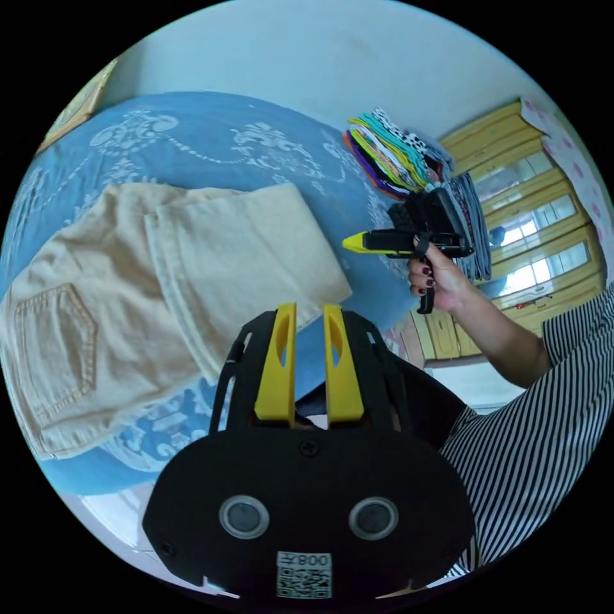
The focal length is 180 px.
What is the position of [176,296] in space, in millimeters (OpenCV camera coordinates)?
(-213, -26, 241)

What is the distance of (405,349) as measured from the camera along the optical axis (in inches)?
79.94

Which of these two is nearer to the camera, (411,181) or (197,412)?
(197,412)

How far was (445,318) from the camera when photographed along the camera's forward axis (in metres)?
1.901

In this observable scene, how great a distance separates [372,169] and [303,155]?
0.510 metres

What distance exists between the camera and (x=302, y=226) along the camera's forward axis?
1.349 feet

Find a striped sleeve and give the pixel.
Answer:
(575, 339)

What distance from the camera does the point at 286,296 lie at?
0.358m

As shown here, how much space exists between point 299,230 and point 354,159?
0.917 metres

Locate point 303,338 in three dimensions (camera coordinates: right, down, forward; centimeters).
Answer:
(-1.2, 5.3, 36.3)

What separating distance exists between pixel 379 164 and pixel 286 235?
2.969 ft

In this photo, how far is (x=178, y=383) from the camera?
21.0 centimetres

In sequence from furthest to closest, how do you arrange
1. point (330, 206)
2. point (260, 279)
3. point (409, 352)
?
1. point (409, 352)
2. point (330, 206)
3. point (260, 279)

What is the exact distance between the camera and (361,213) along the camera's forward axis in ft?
2.191

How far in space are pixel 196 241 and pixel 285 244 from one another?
19.1 cm

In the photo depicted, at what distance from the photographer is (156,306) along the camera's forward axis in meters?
0.221

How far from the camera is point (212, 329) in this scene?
26.2 centimetres

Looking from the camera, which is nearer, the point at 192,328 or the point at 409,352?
the point at 192,328
